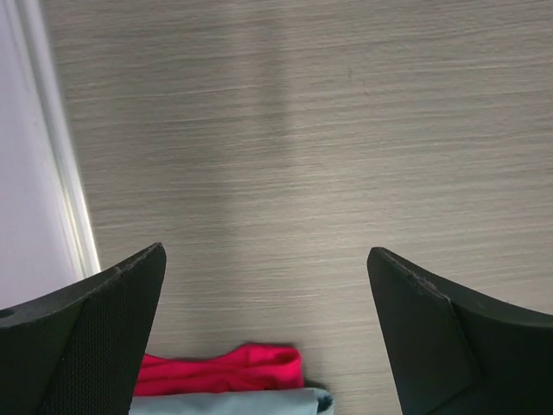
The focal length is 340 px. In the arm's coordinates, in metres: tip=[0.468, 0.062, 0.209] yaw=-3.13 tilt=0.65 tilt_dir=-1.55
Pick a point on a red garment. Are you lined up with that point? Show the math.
Red garment: pixel (256, 367)
Spot straight below the gripper: (272, 185)
Offset right in the image ≈ -0.017 m
Offset up in the image ≈ -0.201 m
Image right, in the arm's axes = (cos(yaw), sin(yaw)) = (cos(-3.13), sin(-3.13)) = (-1.000, -0.012)
Image up, in the arm's axes = (-sin(yaw), cos(yaw)) = (0.012, -1.000)
Move = offset right × image right + offset up × image up = -0.017 × (-1.000, -0.012) + (-0.201) × (0.012, -1.000) = (0.015, 0.201) m
Goal = tip + move = (0.468, 0.062) + (0.015, 0.201) = (0.483, 0.263) m
Length of the move = √(0.015² + 0.201²) = 0.202 m
Lined up (within 0.02 m)? 0.202 ≥ 0.02, so no
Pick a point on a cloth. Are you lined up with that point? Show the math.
Cloth: pixel (298, 401)
Spot straight below the gripper: (272, 185)
Offset right in the image ≈ 0.027 m
Offset up in the image ≈ -0.218 m
Image right, in the arm's axes = (cos(yaw), sin(yaw)) = (cos(-3.13), sin(-3.13)) = (-1.000, -0.012)
Image up, in the arm's axes = (-sin(yaw), cos(yaw)) = (0.012, -1.000)
Move = offset right × image right + offset up × image up = 0.027 × (-1.000, -0.012) + (-0.218) × (0.012, -1.000) = (-0.030, 0.218) m
Goal = tip + move = (0.468, 0.062) + (-0.030, 0.218) = (0.438, 0.280) m
Length of the move = √((-0.030)² + 0.218²) = 0.220 m
Lined up (within 0.02 m)? 0.220 ≥ 0.02, so no
